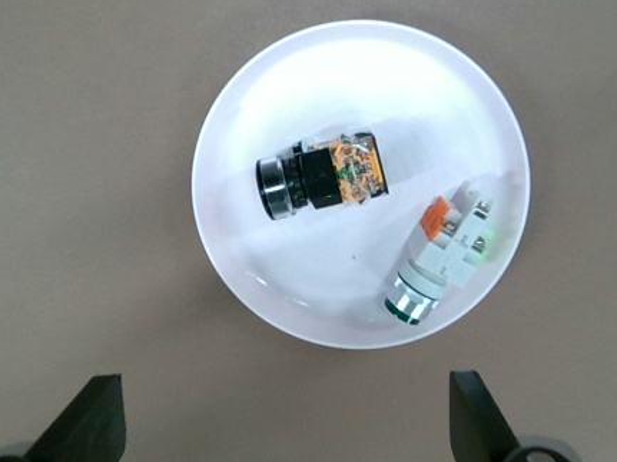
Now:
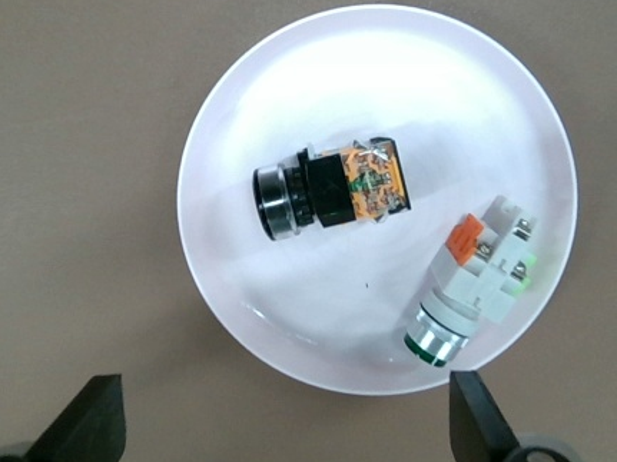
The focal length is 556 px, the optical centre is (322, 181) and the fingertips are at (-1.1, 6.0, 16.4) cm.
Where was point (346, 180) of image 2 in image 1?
[334, 169]
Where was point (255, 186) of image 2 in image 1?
[257, 174]
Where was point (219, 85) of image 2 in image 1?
[227, 88]
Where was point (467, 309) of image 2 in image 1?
[436, 277]
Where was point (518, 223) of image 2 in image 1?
[478, 205]
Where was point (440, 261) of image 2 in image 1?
[415, 236]
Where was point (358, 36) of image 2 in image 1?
[345, 46]
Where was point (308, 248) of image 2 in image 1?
[303, 225]
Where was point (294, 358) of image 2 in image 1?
[291, 318]
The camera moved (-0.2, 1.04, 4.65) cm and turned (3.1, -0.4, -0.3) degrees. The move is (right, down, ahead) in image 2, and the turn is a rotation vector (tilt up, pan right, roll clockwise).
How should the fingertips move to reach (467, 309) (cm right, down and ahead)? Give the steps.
In image 1: (436, 277)
Lens distortion: small
Corrected for the turn = (436, 277) rotated by (-3.1, 0.4, 0.3) degrees = (441, 309)
Parallax in x = 441 - 467 = -26 px
Pixels from centre = 441 - 322 = 119 px
Depth = (focal length * move right - pixels from centre * move ahead) / parallax = (556 * (-0.2) - 119 * 4.65) / (-26) = (-111.2 - 553.35) / (-26) = -664.55 / (-26) = 25.6 cm
Right of the camera = (x - centre x) * depth / focal length = (467 - 322) * 25.6 / 556 = 6.7 cm
Down from the camera = (y - centre y) * depth / focal length = (309 - 181) * 25.6 / 556 = 5.9 cm
From the fingertips = (right, down, depth) - fingertips = (6.7, 5.9, 25.6) - (-1.1, 6.0, 16.4) = (7.8, -0.1, 9.2) cm
Would the fingertips close on that exact spot? no
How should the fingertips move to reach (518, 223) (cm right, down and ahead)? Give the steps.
In image 1: (478, 205)
Lens distortion: small
Corrected for the turn = (478, 205) rotated by (-3.1, 0.4, 0.3) degrees = (483, 236)
Parallax in x = 483 - 518 = -35 px
Pixels from centre = 483 - 322 = 161 px
Depth = (focal length * move right - pixels from centre * move ahead) / parallax = (556 * (-0.2) - 161 * 4.65) / (-35) = (-111.2 - 748.65) / (-35) = -859.85 / (-35) = 24.6 cm
Right of the camera = (x - centre x) * depth / focal length = (518 - 322) * 24.6 / 556 = 8.7 cm
Down from the camera = (y - centre y) * depth / focal length = (223 - 181) * 24.6 / 556 = 1.9 cm
From the fingertips = (right, down, depth) - fingertips = (8.7, 1.9, 24.6) - (-1.1, 6.0, 16.4) = (9.8, -4.1, 8.2) cm
Would the fingertips close on that exact spot? no
